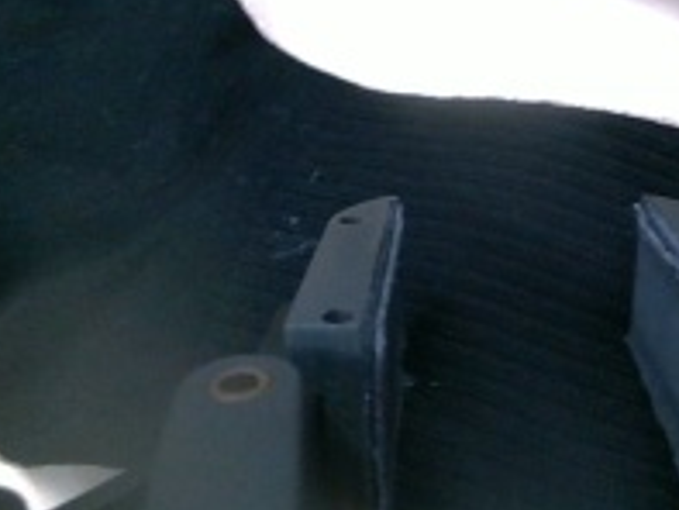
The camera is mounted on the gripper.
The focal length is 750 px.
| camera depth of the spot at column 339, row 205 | 0.118 metres |
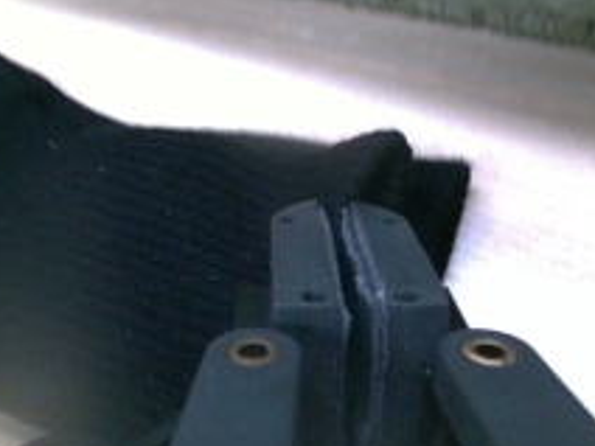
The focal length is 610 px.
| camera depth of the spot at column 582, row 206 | 0.126 metres |
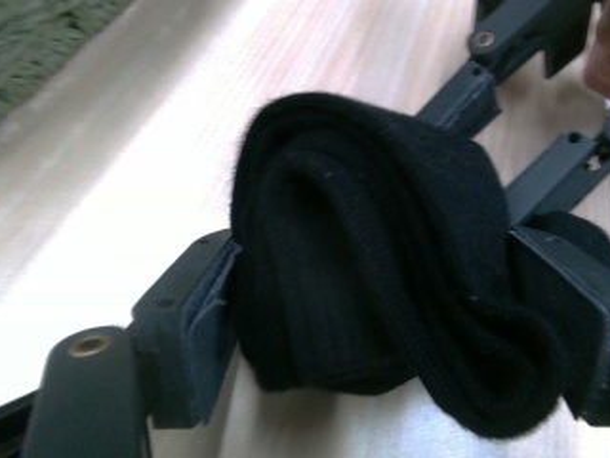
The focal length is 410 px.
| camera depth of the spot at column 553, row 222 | 0.098 metres |
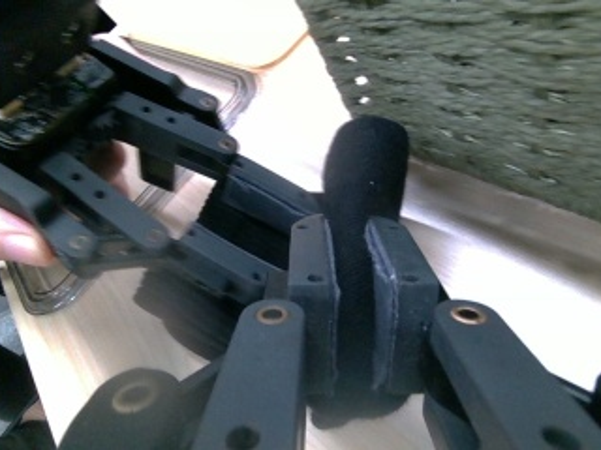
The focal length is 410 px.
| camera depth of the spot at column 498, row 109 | 0.124 metres |
